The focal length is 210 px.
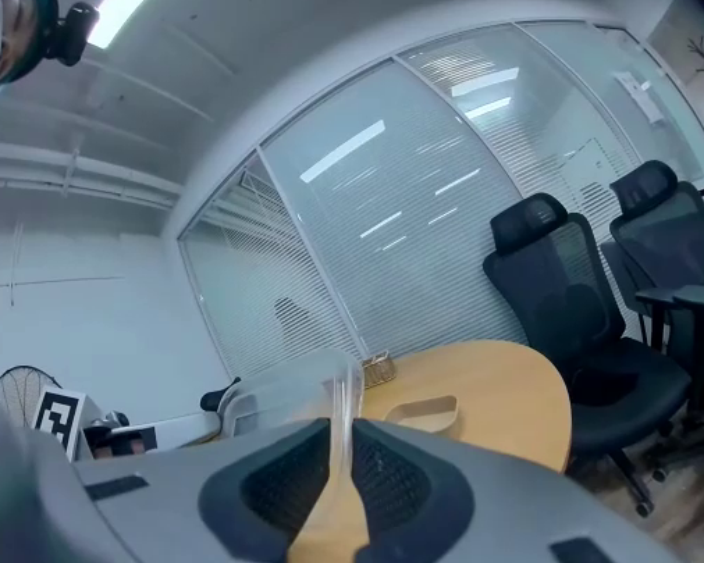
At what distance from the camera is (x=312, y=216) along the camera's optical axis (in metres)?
1.20

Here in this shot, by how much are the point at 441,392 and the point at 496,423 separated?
228 millimetres

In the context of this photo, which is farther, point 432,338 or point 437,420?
point 432,338

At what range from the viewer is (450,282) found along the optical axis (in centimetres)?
99.8

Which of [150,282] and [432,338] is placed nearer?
[432,338]

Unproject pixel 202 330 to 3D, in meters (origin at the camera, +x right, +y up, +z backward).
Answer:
(-1.213, -0.366, -1.439)

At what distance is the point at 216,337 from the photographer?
1.42 metres

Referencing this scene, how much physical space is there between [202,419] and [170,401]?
149.0cm

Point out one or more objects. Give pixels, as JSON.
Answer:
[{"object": "clear plastic container", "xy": [265, 389]}]

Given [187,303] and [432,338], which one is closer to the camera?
[432,338]

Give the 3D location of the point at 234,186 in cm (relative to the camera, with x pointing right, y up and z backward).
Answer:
(-85.1, 72.3, -138.7)

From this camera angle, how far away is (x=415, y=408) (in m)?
0.43

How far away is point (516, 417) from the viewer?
0.885 ft

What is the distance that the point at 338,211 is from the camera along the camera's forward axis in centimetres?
115.9

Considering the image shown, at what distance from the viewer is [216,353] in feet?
4.66

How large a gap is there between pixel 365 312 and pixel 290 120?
1.38 meters

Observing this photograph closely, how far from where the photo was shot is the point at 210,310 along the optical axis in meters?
1.44

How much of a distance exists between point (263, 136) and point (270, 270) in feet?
3.17
